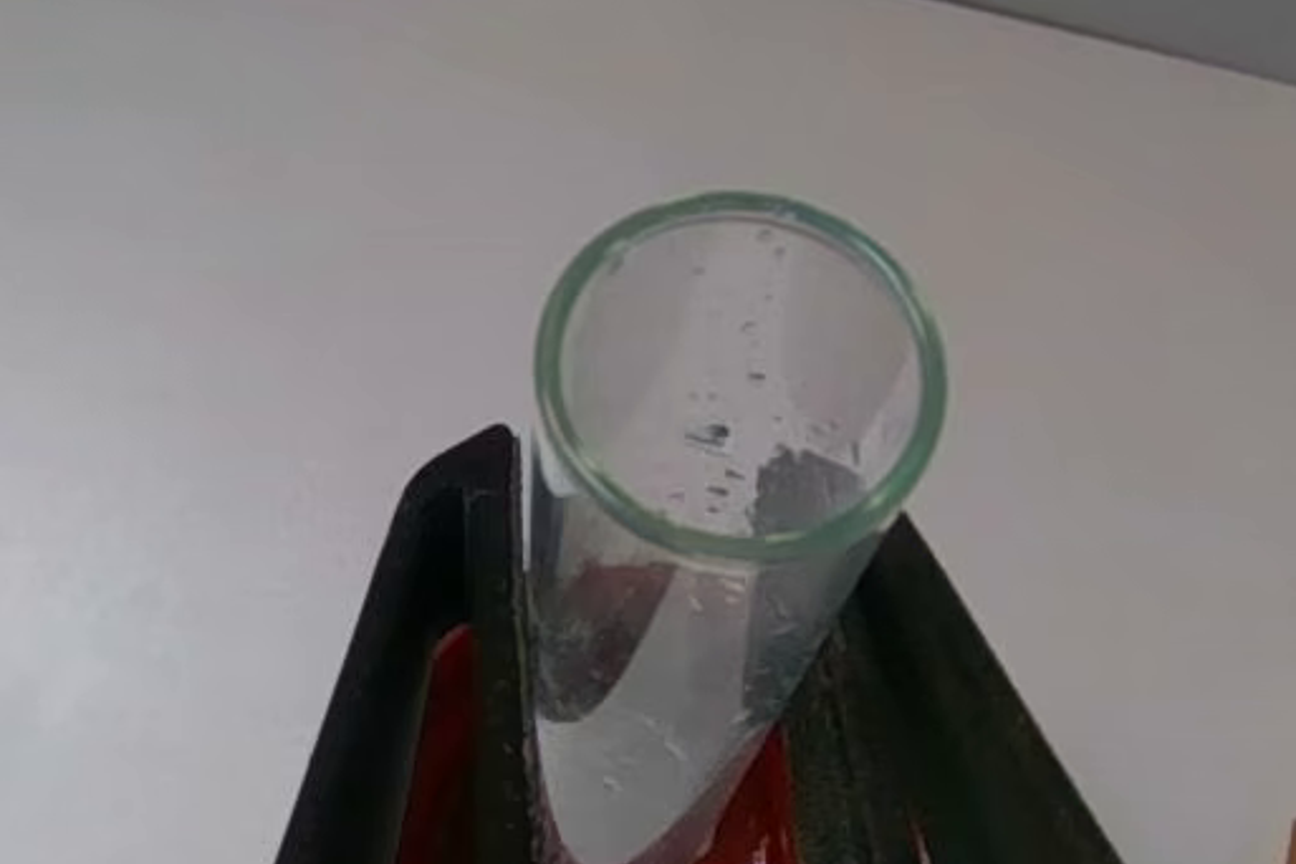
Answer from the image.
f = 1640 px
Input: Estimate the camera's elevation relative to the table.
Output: around 32.7 centimetres
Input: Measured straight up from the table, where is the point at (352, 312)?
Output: around 0.0 centimetres
